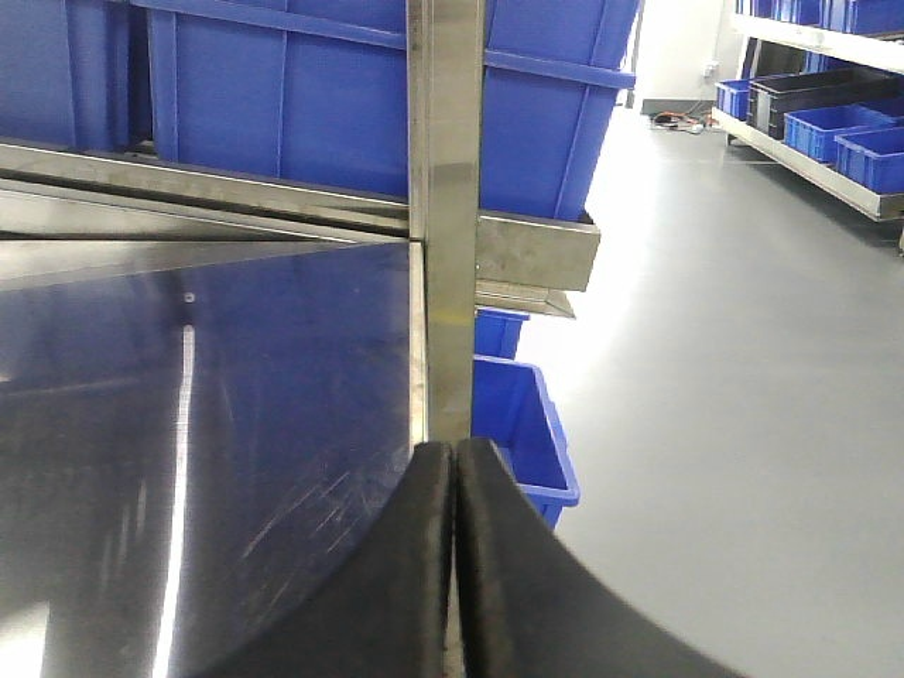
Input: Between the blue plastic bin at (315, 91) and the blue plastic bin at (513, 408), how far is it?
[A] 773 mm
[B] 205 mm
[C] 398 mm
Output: A
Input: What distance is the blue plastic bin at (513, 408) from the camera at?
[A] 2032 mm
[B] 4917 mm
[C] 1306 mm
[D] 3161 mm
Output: C
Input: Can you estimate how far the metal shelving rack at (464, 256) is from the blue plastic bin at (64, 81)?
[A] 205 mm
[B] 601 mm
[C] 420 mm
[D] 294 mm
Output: C
